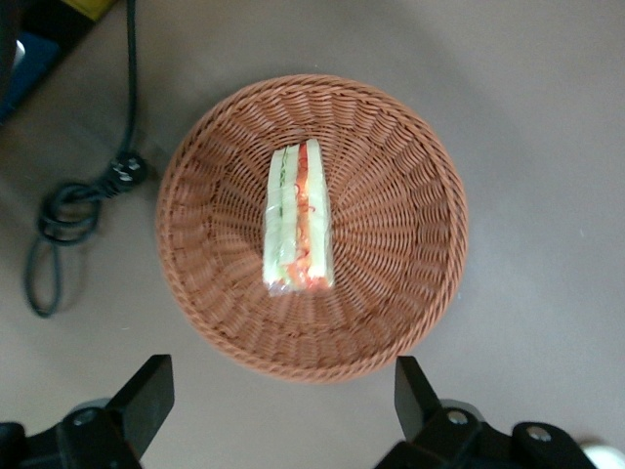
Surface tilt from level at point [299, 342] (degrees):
60 deg
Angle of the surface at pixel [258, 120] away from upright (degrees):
30 deg
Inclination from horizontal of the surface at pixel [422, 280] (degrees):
57 deg
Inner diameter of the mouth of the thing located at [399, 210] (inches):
10.7 inches
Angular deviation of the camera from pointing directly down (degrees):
10 deg
